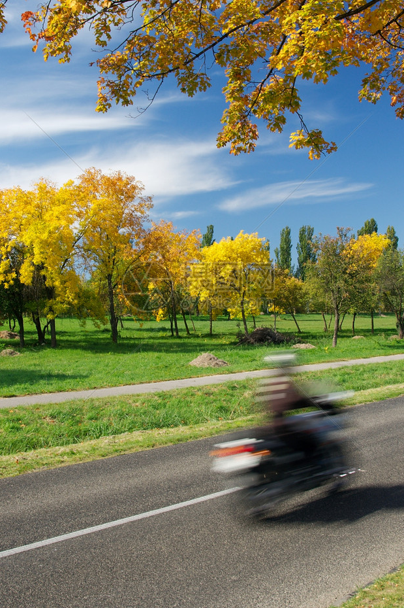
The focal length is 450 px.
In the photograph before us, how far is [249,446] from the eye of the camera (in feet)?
16.7

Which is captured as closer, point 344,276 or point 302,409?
point 302,409

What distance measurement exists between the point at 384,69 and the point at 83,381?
12815 mm

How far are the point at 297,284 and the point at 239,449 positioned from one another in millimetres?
41380

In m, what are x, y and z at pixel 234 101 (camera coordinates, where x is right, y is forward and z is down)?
(0.44, 5.91, -2.71)

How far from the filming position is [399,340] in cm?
3452

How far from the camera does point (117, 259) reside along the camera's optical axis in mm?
33041

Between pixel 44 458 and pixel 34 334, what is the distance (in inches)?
1513

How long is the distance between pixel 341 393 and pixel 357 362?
14926 mm

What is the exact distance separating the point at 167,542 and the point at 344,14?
6.05 metres

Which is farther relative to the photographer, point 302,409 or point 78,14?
point 302,409

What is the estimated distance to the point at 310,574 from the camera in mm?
4148

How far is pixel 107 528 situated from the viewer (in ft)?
16.6

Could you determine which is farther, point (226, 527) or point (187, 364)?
point (187, 364)

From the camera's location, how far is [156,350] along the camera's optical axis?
29.6 m

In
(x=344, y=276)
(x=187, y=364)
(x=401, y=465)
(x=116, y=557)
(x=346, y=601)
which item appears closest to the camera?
(x=346, y=601)

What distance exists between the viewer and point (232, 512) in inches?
214

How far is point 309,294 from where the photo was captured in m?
35.2

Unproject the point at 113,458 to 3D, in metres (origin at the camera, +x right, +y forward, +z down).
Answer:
(-1.51, 7.75, 2.63)

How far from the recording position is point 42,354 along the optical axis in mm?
26888

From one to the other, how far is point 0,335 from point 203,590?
128 feet

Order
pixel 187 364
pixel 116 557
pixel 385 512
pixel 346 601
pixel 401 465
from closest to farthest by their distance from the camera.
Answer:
pixel 346 601, pixel 116 557, pixel 385 512, pixel 401 465, pixel 187 364

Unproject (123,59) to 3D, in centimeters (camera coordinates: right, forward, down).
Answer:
(-100, 556, -310)
